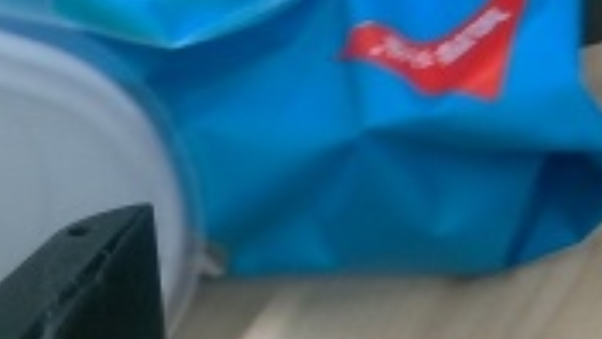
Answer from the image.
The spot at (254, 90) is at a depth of 11.9cm.
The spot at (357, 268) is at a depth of 13.5cm.
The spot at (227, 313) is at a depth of 14.3cm.
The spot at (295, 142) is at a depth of 11.9cm.
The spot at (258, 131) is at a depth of 12.0cm.
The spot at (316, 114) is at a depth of 11.8cm.
